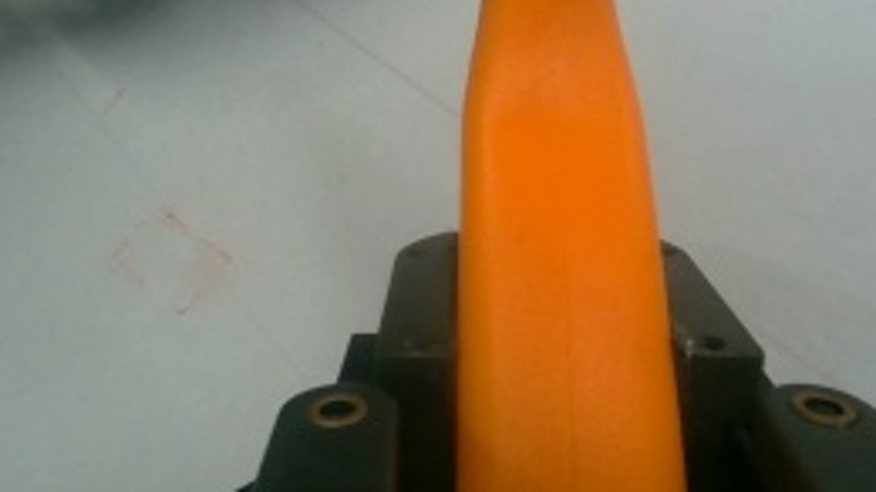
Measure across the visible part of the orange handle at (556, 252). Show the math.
Actual span: about 2.2 cm
Edge pixels: (463, 252), (658, 252)
Span in the image = 658 - 463 = 195 px
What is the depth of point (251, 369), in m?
0.212
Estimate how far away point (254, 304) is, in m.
0.224
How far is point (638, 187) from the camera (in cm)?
8.6
